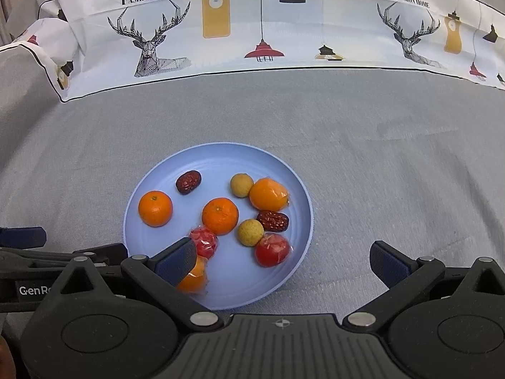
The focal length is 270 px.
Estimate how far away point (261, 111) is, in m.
0.407
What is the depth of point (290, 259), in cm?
24.8
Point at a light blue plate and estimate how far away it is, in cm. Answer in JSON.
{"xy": [239, 281], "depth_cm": 24.4}
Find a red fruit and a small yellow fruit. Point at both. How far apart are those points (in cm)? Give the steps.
Red fruit: at (205, 239), depth ≈ 24.4 cm
Small yellow fruit: at (251, 231), depth ≈ 25.8 cm
Gap in the image plane ≈ 4.3 cm
Depth gap = 25.8 - 24.4 = 1.4 cm
Total distance = √(gap in the image plane² + depth gap²) = √(4.3² + 1.4²) = 4.5 cm
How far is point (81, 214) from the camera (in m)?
0.271
